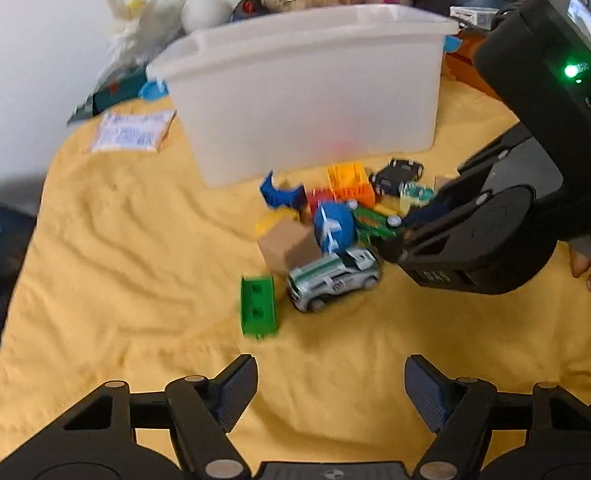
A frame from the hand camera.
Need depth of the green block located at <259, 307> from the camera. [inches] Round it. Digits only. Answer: 9
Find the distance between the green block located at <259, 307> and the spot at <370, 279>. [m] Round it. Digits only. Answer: 0.08
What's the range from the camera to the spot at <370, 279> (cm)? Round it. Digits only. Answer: 24
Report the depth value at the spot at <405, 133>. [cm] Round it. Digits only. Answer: 35
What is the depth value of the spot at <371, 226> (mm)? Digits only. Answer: 252
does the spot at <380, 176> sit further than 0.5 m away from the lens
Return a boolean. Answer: false
